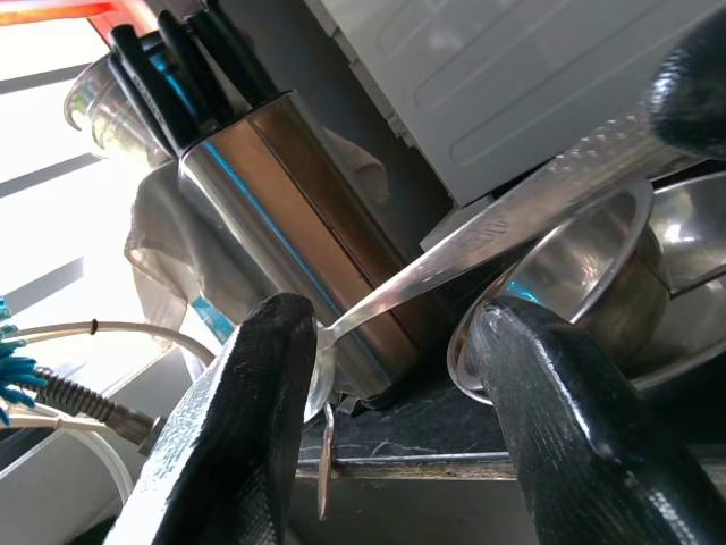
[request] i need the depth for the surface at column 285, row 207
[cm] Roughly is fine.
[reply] 35cm
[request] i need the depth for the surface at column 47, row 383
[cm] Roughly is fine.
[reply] 28cm
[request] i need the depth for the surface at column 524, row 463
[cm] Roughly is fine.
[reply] 8cm
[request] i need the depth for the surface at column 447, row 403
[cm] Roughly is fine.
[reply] 29cm
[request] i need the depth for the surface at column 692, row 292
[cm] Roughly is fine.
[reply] 21cm
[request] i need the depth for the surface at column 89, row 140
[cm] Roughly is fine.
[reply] 46cm
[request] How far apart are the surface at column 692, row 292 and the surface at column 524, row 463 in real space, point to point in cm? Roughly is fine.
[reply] 18cm
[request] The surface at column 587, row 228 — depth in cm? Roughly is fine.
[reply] 25cm
